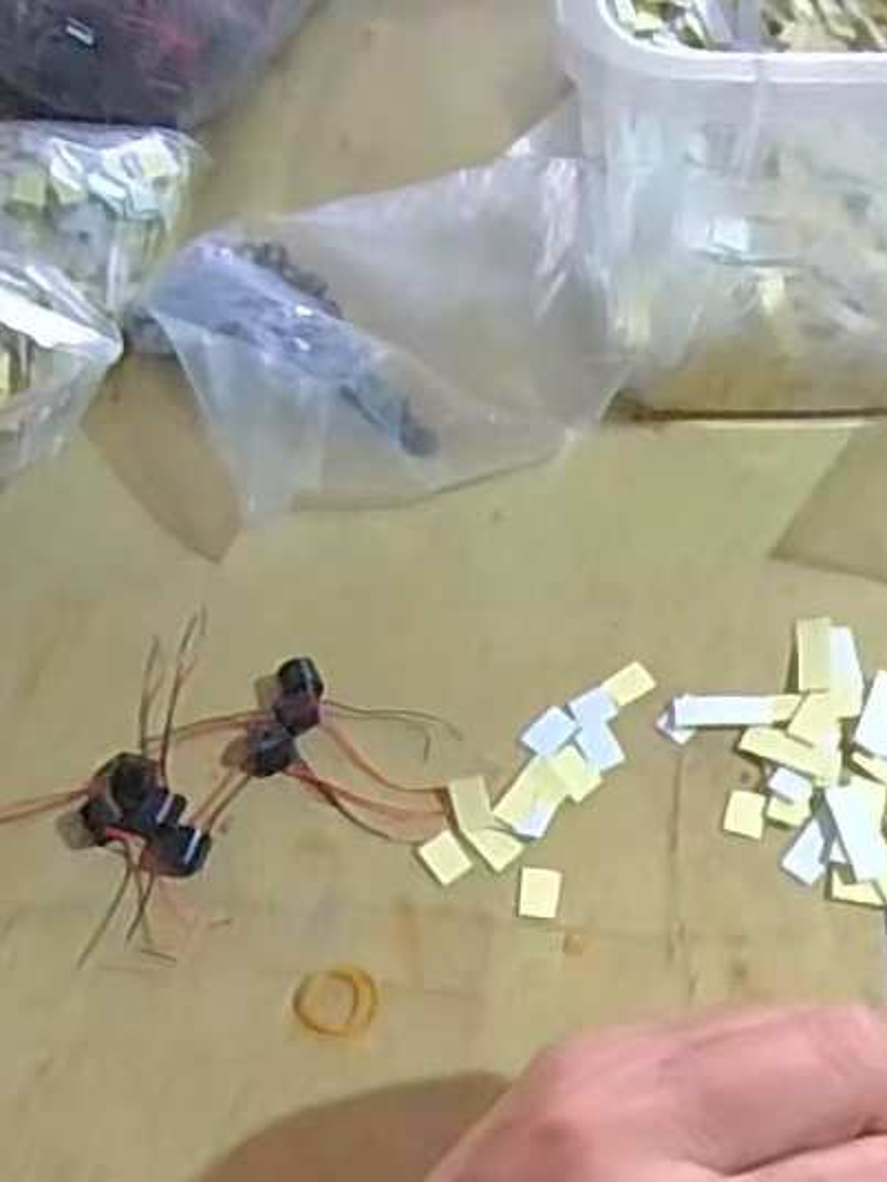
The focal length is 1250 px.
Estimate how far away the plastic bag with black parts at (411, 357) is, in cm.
42.3
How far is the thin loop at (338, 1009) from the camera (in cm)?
32.2
